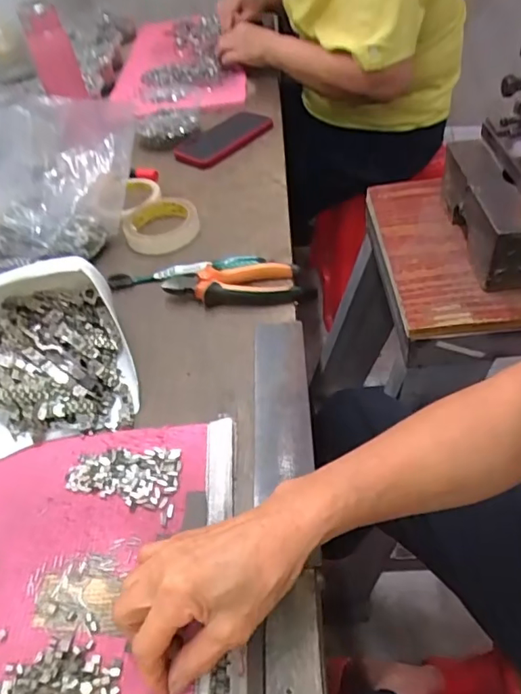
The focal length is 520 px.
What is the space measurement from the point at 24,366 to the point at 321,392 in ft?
2.420

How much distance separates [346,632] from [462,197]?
2.581 ft

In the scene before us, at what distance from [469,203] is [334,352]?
0.445m

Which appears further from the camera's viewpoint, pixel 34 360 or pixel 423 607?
pixel 423 607

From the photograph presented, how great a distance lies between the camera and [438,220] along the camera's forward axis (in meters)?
0.702

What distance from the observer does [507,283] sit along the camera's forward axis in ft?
1.890

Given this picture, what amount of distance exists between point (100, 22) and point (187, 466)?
1.276m

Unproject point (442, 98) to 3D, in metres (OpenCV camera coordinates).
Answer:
(0.386, -0.529, 1.109)

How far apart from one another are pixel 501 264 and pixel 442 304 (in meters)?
0.073

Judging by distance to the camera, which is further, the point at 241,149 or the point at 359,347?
the point at 359,347

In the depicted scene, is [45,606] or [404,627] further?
[404,627]

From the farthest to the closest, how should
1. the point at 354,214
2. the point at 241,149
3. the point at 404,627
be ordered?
the point at 354,214 → the point at 404,627 → the point at 241,149

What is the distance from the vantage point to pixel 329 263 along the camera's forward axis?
160.3 centimetres

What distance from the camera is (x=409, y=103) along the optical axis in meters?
1.067

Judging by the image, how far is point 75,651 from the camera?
1.127ft

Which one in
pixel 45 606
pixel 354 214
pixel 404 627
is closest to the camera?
pixel 45 606

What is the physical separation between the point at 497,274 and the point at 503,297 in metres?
0.029

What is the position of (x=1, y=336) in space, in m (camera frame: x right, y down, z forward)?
(-0.261, -0.011, 0.524)

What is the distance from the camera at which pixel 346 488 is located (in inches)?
12.91

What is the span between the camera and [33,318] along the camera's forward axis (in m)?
0.528

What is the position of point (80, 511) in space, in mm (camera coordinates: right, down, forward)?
(-143, 131, 415)

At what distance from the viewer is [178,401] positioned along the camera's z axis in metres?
0.494

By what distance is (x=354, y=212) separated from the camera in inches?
55.31
